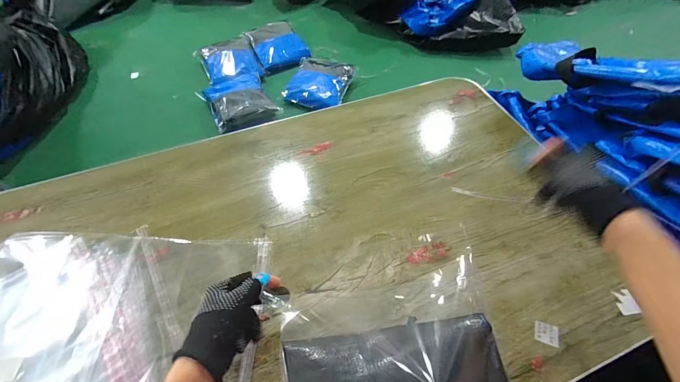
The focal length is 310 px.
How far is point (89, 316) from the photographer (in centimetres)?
43.0

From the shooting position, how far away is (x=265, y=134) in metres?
0.647

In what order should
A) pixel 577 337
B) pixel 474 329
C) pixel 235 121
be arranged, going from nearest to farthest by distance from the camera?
1. pixel 474 329
2. pixel 577 337
3. pixel 235 121

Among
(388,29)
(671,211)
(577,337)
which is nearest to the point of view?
(577,337)

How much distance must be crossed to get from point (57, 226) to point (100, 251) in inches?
3.56

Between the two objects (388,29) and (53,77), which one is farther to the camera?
(388,29)

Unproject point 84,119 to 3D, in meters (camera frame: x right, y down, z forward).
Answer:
(-1.114, -0.310, 1.368)

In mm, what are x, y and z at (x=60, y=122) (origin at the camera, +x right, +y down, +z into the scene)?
(-1189, -292, 1333)

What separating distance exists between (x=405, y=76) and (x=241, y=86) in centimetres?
75.4

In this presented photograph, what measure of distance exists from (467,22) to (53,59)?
192.3 cm

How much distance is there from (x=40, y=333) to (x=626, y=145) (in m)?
0.914

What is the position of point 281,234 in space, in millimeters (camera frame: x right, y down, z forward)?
(-95, 71, 508)

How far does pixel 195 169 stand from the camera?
60.5 cm

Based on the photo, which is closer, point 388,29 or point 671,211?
point 671,211

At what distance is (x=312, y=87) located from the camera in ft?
4.310

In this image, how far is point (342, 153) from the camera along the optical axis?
60.9 cm

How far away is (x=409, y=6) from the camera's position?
1564 millimetres

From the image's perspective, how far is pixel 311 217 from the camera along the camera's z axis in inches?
20.76

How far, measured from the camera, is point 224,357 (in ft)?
1.031

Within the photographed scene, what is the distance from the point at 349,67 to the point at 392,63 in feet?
0.808

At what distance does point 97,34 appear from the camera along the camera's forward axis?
68.86 inches

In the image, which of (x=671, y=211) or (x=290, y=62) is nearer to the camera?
(x=671, y=211)

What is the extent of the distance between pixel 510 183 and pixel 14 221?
85.4 cm
